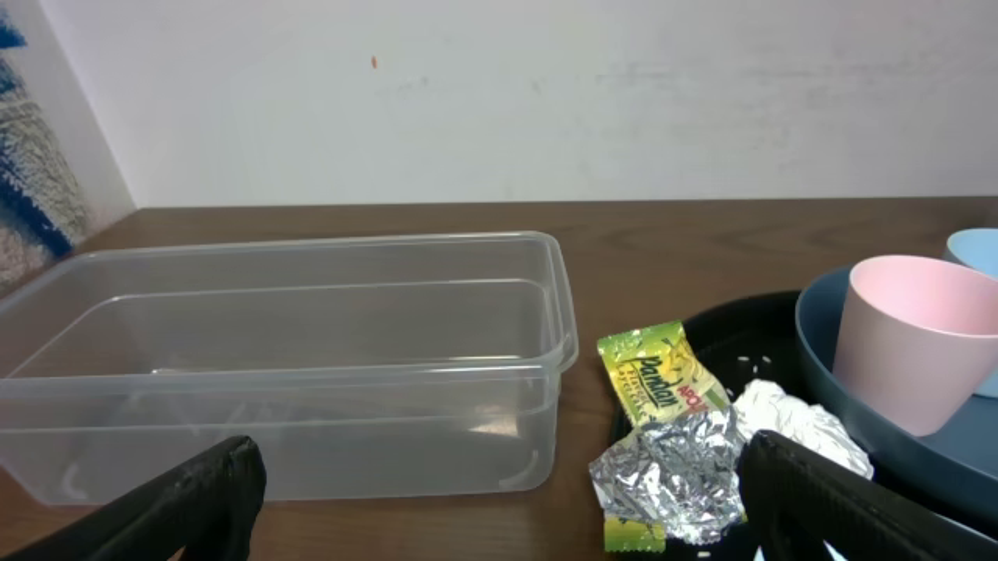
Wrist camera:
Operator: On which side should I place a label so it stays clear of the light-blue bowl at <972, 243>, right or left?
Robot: Left
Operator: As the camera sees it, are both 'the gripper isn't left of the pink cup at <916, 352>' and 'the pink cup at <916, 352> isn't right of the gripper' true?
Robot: No
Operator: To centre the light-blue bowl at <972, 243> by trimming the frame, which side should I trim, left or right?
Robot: Left
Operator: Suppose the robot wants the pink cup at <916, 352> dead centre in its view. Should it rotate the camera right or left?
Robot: Right
